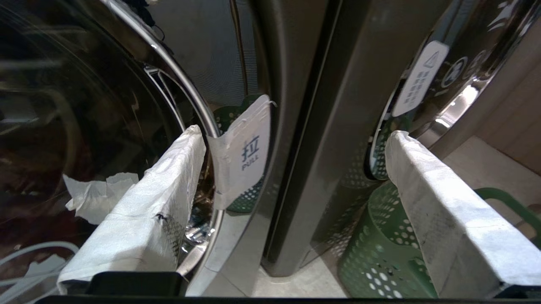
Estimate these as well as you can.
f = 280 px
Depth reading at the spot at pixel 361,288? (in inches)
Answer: 24 inches
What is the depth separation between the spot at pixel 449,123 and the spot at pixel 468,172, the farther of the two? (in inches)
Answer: 22 inches
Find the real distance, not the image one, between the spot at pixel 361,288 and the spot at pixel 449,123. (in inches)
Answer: 16 inches
